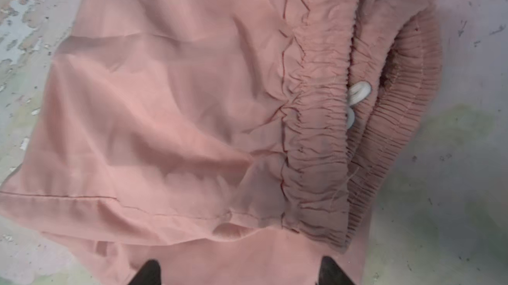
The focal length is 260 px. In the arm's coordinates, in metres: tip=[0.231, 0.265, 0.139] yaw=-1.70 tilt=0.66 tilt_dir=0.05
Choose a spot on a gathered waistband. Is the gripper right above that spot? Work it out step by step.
Gathered waistband: pixel (320, 105)
Going straight down, the gripper lands at: (246, 232)
Offset right in the picture ≈ 0.047 m
Offset up in the picture ≈ 0.072 m
Picture right, in the arm's axes = (cos(yaw), sin(yaw)) = (cos(-1.70), sin(-1.70)) = (-0.129, -0.992)
Picture up, in the arm's axes = (-sin(yaw), cos(yaw)) = (0.992, -0.129)
Move = offset right × picture right + offset up × picture up = 0.047 × (-0.129, -0.992) + 0.072 × (0.992, -0.129) = (0.065, -0.056) m
Goal = tip + move = (0.231, 0.265) + (0.065, -0.056) = (0.296, 0.209) m
Length of the move = √(0.065² + (-0.056)²) = 0.086 m
Lined up (within 0.02 m)? 0.086 ≥ 0.02, so no
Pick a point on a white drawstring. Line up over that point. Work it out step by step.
White drawstring: pixel (357, 91)
Going straight down, the gripper lands at: (246, 232)
Offset right in the picture ≈ 0.070 m
Offset up in the picture ≈ 0.079 m
Picture right, in the arm's axes = (cos(yaw), sin(yaw)) = (cos(-1.70), sin(-1.70)) = (-0.129, -0.992)
Picture up, in the arm's axes = (-sin(yaw), cos(yaw)) = (0.992, -0.129)
Move = offset right × picture right + offset up × picture up = 0.070 × (-0.129, -0.992) + 0.079 × (0.992, -0.129) = (0.069, -0.080) m
Goal = tip + move = (0.231, 0.265) + (0.069, -0.080) = (0.300, 0.185) m
Length of the move = √(0.069² + (-0.080)²) = 0.106 m
Lined up before the move (within 0.02 m)? 0.106 ≥ 0.02, so no
